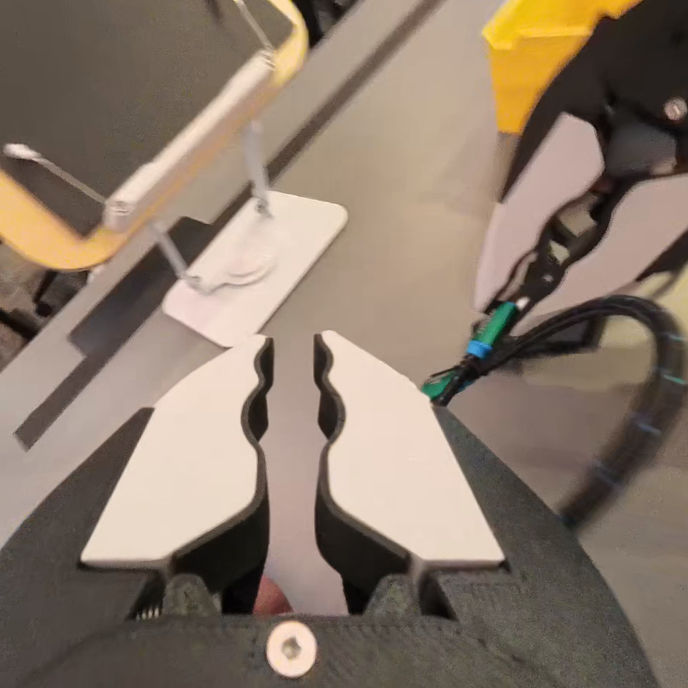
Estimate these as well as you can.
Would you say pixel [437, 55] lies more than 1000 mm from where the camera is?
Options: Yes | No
No
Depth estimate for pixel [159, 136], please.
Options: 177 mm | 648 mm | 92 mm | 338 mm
338 mm
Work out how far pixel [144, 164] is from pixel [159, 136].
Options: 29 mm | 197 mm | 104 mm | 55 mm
29 mm
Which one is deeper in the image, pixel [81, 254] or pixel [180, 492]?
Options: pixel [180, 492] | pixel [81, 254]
pixel [81, 254]
